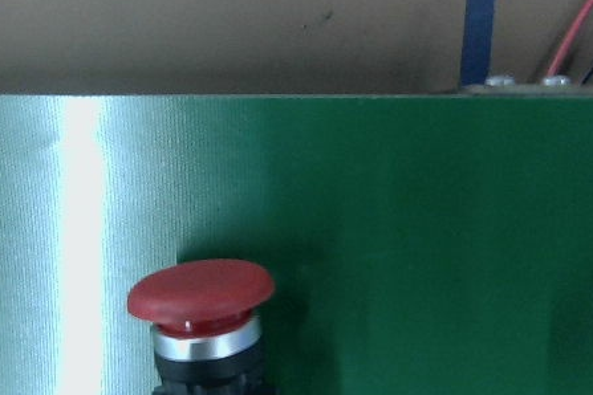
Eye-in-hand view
real length of the red button near [199, 298] (centimeters)? Answer: ~3.8 cm
